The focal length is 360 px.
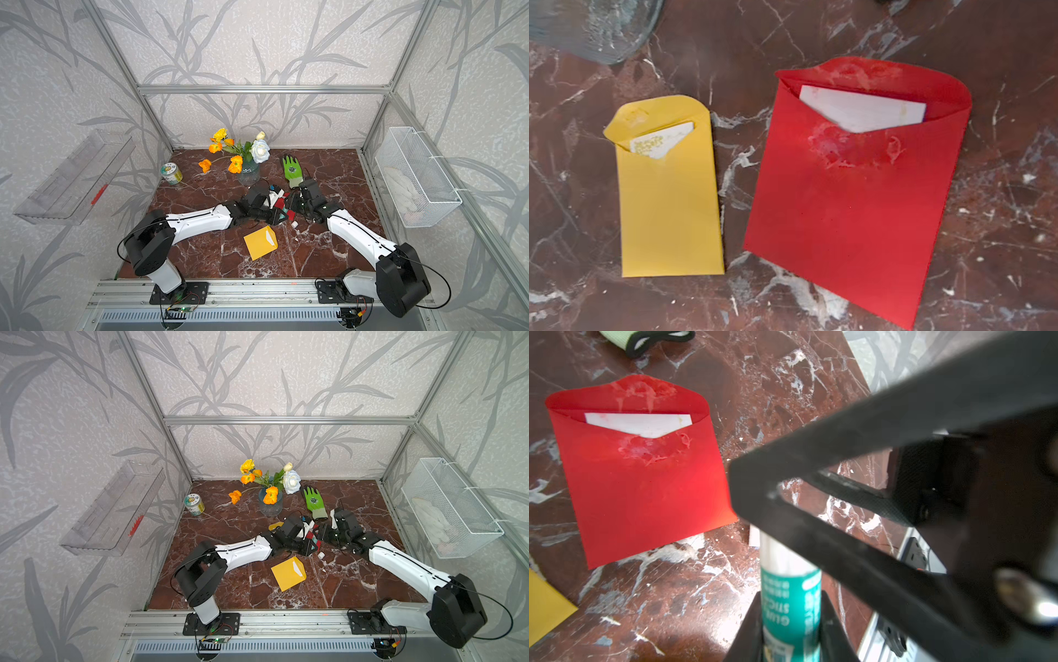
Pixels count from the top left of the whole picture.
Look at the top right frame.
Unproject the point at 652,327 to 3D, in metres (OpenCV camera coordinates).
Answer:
(-0.113, 0.120, 0.282)

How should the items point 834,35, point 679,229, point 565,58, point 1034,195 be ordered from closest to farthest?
point 1034,195, point 834,35, point 679,229, point 565,58

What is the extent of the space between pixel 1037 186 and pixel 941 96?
0.184 feet

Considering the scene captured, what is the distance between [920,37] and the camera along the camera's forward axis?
0.21 m

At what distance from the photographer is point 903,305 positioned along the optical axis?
0.20 m

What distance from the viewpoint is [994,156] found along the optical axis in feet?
0.62

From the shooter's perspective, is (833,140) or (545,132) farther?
(545,132)

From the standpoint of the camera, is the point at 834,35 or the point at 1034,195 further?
the point at 834,35

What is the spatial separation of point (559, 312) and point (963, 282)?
1.175 feet

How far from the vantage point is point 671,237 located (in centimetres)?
27.6

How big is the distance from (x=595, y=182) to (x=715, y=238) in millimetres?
153

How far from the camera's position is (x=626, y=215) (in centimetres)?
30.1

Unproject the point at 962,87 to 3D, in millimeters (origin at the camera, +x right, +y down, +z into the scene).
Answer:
(78, -35, 182)

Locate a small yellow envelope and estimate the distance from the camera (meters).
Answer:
[672,211], 0.277 meters

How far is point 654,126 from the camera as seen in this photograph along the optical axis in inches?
11.08

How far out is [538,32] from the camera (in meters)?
0.25

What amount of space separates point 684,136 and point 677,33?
83mm

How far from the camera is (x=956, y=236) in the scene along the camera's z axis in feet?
0.64
